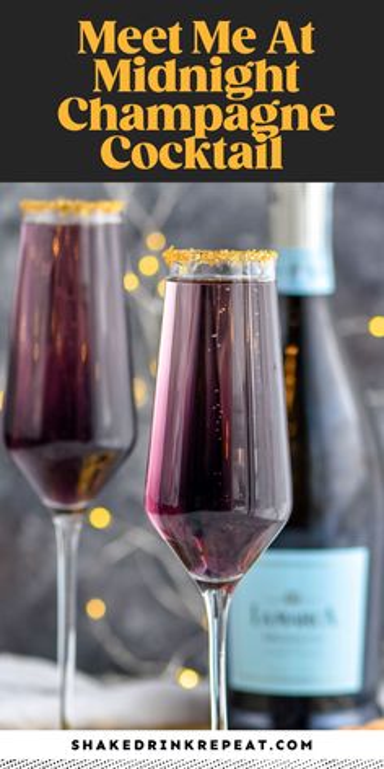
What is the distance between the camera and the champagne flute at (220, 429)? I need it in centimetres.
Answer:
~93.2 centimetres
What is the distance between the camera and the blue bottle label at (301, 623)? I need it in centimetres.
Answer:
~117.8 centimetres
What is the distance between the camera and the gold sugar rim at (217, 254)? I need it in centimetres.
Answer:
~93.3 centimetres
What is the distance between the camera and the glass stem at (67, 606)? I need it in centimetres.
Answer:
~113.3 centimetres
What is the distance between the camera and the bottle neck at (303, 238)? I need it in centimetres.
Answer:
~119.1 centimetres
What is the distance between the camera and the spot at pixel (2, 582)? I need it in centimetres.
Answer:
~136.7 centimetres
